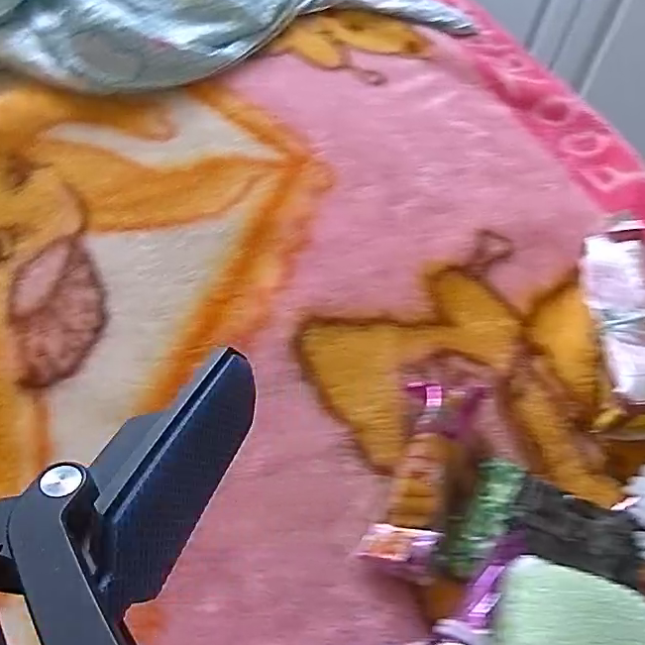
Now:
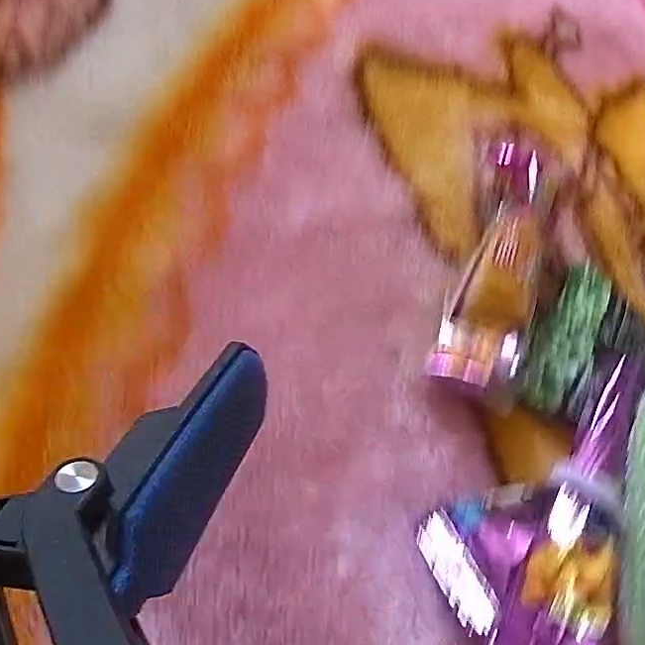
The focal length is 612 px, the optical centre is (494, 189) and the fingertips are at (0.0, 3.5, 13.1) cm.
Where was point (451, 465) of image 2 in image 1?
[389, 626]
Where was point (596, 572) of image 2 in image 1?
out of view
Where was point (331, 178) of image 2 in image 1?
[281, 426]
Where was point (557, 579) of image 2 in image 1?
out of view
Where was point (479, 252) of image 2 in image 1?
[400, 465]
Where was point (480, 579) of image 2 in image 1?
out of view
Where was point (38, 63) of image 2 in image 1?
[62, 370]
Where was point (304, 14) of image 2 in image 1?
[251, 299]
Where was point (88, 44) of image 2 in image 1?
[95, 350]
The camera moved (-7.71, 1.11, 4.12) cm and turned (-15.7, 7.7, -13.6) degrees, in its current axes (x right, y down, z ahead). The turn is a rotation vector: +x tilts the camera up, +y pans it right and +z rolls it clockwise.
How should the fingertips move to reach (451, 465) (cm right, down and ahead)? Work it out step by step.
Same point in image 1: (389, 626)
Lens distortion: too large to triangulate
Depth ≈ 15.1 cm
Right of the camera ≈ -1.1 cm
Down from the camera ≈ 7.3 cm
Offset = (right, down, depth) - fingertips = (-1.1, 7.3, 15.1) - (0.0, 3.5, 13.1) = (-1.1, 3.8, 2.0) cm
Would the fingertips close on that exact spot? no
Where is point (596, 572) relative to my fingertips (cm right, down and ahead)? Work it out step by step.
Same point in image 1: out of view, so can't triangulate
Depth ≈ 11.3 cm
Right of the camera ≈ 2.2 cm
Down from the camera ≈ 8.3 cm
Offset = (right, down, depth) - fingertips = (2.2, 8.3, 11.3) - (0.0, 3.5, 13.1) = (2.2, 4.8, -1.8) cm
Would the fingertips close on that exact spot? no
